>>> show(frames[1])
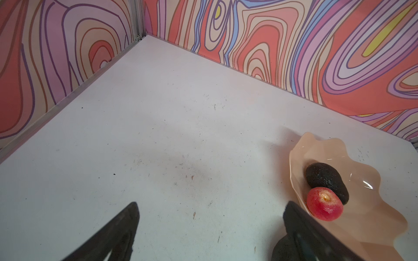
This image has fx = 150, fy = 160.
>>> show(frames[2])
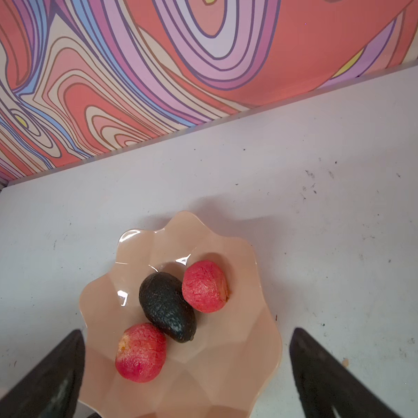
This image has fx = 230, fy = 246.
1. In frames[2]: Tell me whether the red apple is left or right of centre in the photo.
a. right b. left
b.
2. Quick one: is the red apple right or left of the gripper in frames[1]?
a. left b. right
b.
